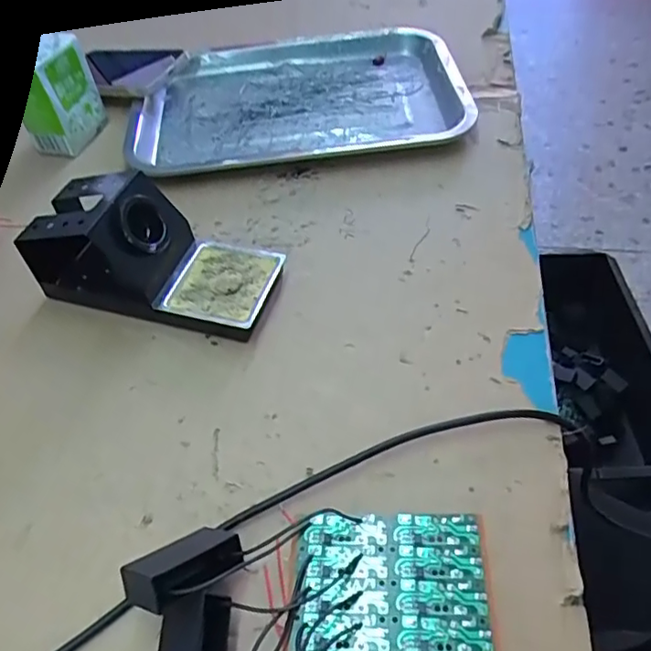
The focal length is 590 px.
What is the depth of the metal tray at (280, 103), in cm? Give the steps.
Opposite edges: (126, 129), (468, 88)
Real size ≈ 32.8 cm
Size in the image = √((468 − 126)² + (129 − 88)²) = 344 px
Distance = focal length × real size / size in the image = 590 × 32.8 / 344 = 56.3 cm
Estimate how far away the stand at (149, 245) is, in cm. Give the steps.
Opposite edges: (30, 222), (279, 279)
Real size ≈ 17.3 cm
Size in the image = √((279 − 30)² + (279 − 222)²) = 255 px
Distance = focal length × real size / size in the image = 590 × 17.3 / 255 = 40.0 cm
